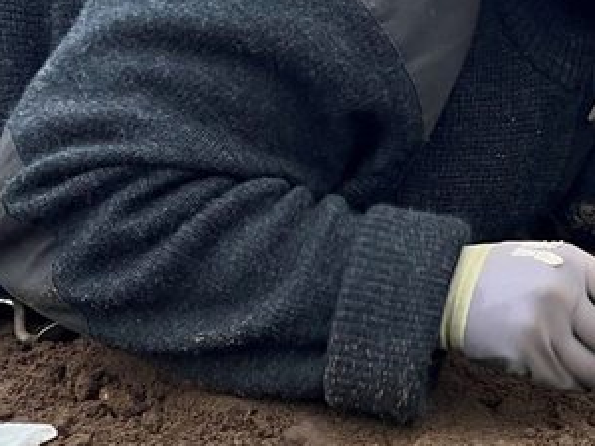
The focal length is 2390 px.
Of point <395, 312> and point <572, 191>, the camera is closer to point <395, 312>.
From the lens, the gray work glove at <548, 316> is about 1.23m away.
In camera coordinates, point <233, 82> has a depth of 1.23m.
